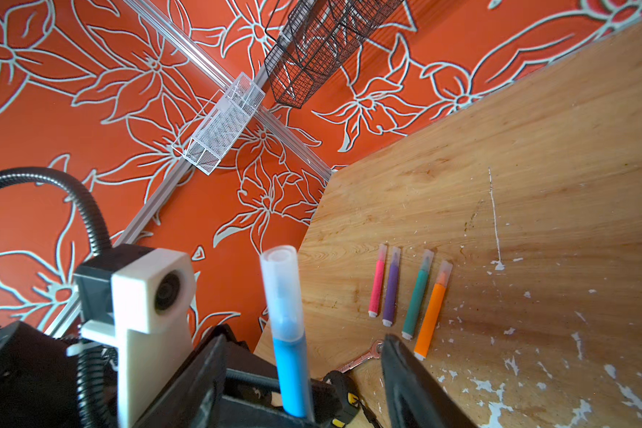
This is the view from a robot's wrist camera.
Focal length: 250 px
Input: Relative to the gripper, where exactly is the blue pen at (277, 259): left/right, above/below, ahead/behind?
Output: Left by 10 millimeters, up by 27 millimeters and forward by 16 millimeters
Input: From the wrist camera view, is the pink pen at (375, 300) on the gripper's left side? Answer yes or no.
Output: No
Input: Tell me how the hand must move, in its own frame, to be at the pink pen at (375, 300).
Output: Right by 126 millimeters, down by 241 millimeters and forward by 252 millimeters
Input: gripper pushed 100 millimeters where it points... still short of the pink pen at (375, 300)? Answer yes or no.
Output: Yes
